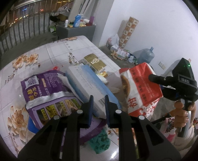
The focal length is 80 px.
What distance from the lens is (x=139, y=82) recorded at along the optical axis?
6.22 inches

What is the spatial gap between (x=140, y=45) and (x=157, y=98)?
1.59 m

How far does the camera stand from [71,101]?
127mm

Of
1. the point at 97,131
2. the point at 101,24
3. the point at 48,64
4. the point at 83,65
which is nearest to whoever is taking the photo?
the point at 97,131

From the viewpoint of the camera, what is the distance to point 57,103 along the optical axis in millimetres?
103

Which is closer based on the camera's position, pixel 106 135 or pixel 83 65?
pixel 106 135

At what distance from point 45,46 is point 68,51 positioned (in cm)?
13.6

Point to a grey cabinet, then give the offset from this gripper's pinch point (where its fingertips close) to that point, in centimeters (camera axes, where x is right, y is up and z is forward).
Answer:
(75, 31), offset (-31.1, 65.8, 68.1)

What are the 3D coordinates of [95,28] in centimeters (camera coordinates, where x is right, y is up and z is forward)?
(-7.4, 84.7, 108.3)

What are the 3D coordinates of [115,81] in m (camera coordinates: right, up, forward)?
(0.058, -0.008, 0.278)

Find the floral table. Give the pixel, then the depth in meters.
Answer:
(49, 52), 0.275 meters

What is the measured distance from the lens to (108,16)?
928 millimetres

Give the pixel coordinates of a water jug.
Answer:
[145,56]

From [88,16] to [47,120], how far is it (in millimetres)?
1605

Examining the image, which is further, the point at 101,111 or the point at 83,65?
the point at 83,65

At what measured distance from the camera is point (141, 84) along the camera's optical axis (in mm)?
154

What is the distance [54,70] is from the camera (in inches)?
6.25

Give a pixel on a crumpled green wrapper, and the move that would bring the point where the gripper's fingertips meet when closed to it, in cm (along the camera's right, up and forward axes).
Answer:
(101, 138), offset (0.4, -7.9, -1.9)

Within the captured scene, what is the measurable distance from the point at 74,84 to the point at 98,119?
0.09 metres

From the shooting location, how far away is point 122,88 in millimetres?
263

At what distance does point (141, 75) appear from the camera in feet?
0.54

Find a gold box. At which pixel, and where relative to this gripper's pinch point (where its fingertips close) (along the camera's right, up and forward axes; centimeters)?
[94, 61], offset (-1.6, 9.3, 12.6)

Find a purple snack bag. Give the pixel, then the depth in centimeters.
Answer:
[47, 94], 10.4 centimeters
